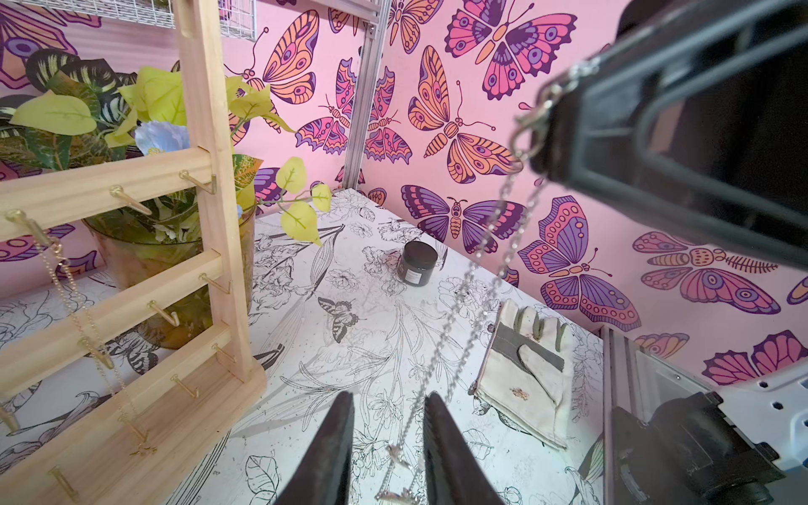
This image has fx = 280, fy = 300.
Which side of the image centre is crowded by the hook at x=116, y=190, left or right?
Left.
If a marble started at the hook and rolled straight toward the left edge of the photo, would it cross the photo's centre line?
No.
